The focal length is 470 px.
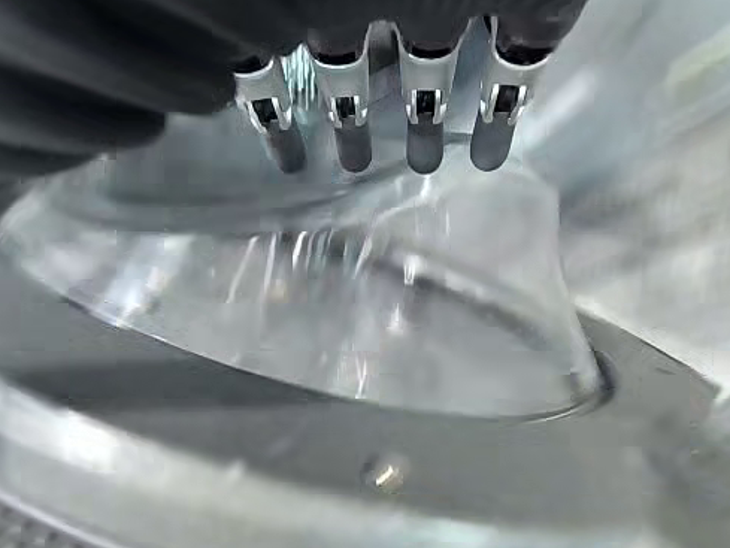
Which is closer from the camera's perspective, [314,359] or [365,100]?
[365,100]

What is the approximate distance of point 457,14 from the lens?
0.07m

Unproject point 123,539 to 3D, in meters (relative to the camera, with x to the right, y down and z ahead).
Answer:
(-0.077, 0.085, 0.148)

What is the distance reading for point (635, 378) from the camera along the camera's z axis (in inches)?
8.47

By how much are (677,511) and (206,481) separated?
0.19 metres

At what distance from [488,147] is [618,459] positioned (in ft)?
0.51

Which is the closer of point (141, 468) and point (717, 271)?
point (141, 468)

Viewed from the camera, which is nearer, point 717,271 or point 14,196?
point 14,196

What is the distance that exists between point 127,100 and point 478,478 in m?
0.17

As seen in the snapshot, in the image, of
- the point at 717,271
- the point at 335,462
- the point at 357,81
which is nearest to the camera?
the point at 357,81

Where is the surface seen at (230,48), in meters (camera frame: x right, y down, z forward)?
(-0.019, -0.031, 0.068)

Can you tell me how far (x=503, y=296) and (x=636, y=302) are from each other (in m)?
0.39

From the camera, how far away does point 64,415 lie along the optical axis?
162mm

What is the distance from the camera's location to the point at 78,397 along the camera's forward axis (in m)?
0.17

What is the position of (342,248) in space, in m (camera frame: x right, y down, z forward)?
(-0.012, -0.013, 0.250)

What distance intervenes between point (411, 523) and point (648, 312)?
19.03 inches

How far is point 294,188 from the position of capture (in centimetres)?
26.6

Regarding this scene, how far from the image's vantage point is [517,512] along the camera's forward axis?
16.4 centimetres

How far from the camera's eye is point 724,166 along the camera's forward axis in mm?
492

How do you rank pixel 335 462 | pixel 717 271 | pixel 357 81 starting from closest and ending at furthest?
1. pixel 357 81
2. pixel 335 462
3. pixel 717 271

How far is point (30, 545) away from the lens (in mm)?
140

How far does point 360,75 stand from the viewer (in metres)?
0.12

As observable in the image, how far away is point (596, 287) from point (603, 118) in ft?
0.75
